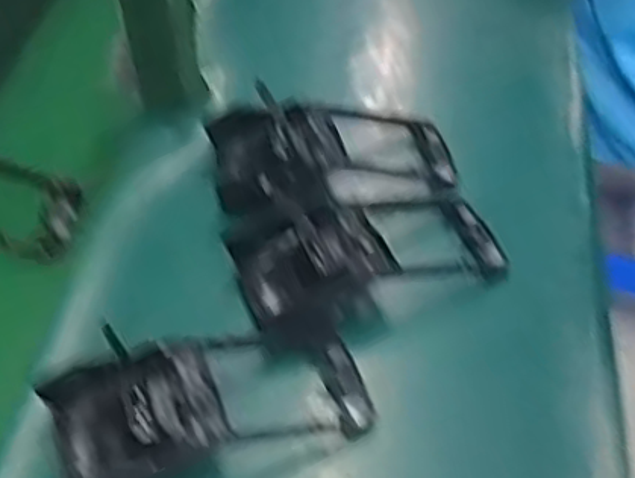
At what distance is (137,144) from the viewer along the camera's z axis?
2.227 ft

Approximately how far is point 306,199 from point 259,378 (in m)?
0.130

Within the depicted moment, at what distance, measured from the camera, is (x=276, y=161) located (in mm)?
629

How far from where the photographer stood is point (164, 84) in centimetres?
67.1

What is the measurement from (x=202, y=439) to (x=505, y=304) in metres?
0.230

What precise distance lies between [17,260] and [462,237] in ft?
1.017

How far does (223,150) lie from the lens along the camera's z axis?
2.173 feet

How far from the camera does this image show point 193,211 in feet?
2.101

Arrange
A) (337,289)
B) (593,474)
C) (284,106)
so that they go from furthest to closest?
(284,106), (337,289), (593,474)

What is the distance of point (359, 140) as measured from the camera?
700mm

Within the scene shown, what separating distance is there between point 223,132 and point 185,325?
0.168 m

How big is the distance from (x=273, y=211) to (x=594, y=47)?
2.330 ft

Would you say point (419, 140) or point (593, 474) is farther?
point (419, 140)

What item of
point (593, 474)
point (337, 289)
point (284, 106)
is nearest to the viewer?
point (593, 474)

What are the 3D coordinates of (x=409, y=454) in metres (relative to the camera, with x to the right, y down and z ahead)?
(0.054, 0.125, 0.507)

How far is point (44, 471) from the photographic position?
0.484m

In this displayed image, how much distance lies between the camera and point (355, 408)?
20.42 inches

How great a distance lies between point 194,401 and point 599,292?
28.2cm

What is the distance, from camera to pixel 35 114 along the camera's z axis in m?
0.699

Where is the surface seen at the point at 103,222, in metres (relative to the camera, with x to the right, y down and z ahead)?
(-0.142, -0.011, 0.586)

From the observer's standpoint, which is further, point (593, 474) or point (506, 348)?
point (506, 348)

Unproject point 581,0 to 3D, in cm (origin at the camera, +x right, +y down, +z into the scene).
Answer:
(34.1, -30.7, 111.5)

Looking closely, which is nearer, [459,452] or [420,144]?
[459,452]
